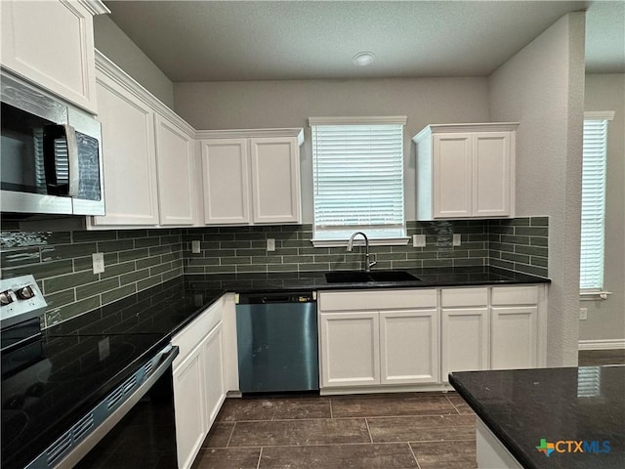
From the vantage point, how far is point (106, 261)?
186 centimetres

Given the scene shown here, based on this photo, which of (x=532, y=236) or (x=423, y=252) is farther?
(x=423, y=252)

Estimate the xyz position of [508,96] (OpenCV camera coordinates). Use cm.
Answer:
(171, -120, 266)

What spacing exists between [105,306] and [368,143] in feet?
8.16

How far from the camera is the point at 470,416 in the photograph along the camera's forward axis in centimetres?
214

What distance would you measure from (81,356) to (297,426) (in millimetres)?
1480

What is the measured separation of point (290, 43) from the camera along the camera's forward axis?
2281 mm

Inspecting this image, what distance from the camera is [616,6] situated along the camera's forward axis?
203cm

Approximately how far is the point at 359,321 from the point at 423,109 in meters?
2.08

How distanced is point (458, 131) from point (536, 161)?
63 cm

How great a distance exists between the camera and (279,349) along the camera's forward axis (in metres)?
2.37

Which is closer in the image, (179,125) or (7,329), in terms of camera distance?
(7,329)

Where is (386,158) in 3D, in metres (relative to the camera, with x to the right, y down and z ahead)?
(0.72, -0.74, 2.98)

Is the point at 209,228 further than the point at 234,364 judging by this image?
Yes

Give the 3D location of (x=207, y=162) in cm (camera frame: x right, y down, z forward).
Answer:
(-88, -60, 257)

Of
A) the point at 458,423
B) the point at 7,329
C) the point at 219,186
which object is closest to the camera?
the point at 7,329

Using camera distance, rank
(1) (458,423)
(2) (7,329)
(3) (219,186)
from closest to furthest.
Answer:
(2) (7,329) → (1) (458,423) → (3) (219,186)

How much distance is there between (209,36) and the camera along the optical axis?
2.17 meters

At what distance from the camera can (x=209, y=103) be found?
9.46 ft

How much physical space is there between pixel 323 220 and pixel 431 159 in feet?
3.61

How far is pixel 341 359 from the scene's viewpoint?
2.38 meters

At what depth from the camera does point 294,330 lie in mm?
2350

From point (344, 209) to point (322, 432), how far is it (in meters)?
1.85
